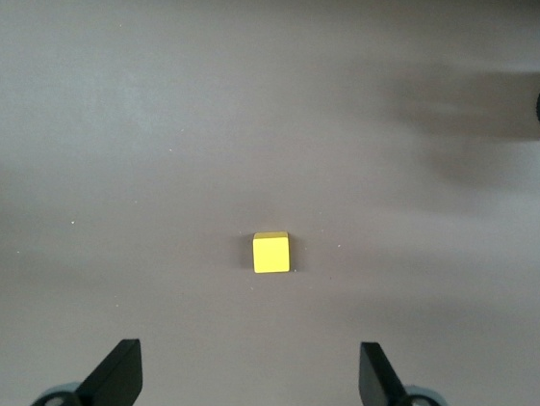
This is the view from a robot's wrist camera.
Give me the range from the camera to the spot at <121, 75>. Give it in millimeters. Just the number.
556

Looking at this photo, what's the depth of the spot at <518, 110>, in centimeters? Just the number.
53.6

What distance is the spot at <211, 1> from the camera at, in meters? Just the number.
0.539

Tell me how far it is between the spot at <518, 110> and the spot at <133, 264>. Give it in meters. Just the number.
0.624

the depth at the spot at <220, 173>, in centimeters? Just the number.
56.4

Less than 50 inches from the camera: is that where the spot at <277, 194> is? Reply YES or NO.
YES.

